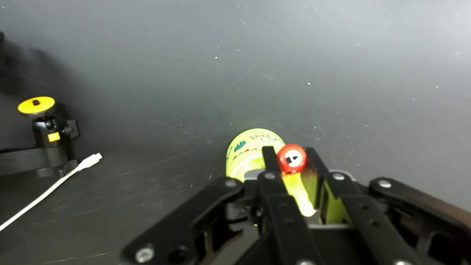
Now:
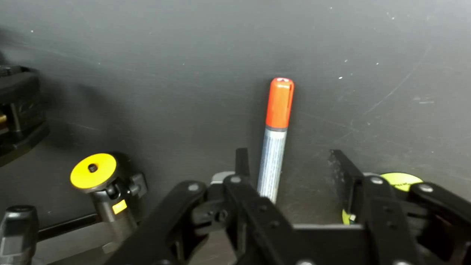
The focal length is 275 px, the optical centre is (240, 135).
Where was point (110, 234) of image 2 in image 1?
[44, 161]
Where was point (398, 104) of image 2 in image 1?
[255, 79]
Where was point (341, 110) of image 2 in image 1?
[219, 80]
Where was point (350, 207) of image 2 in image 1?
on the gripper
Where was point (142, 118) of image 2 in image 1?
[79, 76]
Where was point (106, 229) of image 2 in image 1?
[42, 155]
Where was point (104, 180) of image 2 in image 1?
[44, 109]
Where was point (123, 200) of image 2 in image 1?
[57, 133]
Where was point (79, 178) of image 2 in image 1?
[25, 108]
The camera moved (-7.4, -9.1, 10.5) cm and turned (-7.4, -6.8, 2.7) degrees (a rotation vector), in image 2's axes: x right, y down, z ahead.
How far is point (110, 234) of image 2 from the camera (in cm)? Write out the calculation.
Match in image 1: (44, 161)
Lens distortion: small
Corrected for the turn = (44, 161) rotated by (7.4, 6.8, -2.7) degrees = (91, 133)
Disparity in y = 133 - 234 = -101 px
Pixels from centre = 133 - 135 = -2 px
Depth = (focal length * move down - pixels from centre * move ahead) / disparity = (275 * (-9.1) - (-2) * 10.5) / (-101) = (-2502.5 - (-21)) / (-101) = -2481.5 / (-101) = 24.6 cm
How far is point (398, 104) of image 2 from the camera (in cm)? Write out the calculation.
Match in image 1: (255, 79)
Lens distortion: small
Corrected for the turn = (255, 79) rotated by (7.4, 6.8, -2.7) degrees = (286, 38)
Disparity in x = 286 - 398 = -112 px
Pixels from centre = 286 - 240 = 46 px
Depth = (focal length * move right - pixels from centre * move ahead) / disparity = (275 * (-7.4) - 46 * 10.5) / (-112) = (-2035 - 483) / (-112) = -2518 / (-112) = 22.5 cm
